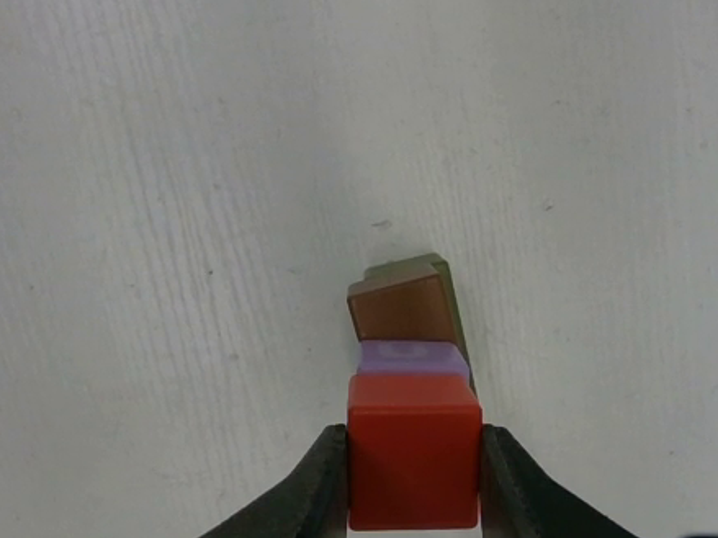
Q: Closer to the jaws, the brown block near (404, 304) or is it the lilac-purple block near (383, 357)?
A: The lilac-purple block.
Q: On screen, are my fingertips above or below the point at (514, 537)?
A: Above.
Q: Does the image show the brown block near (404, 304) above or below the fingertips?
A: Above.
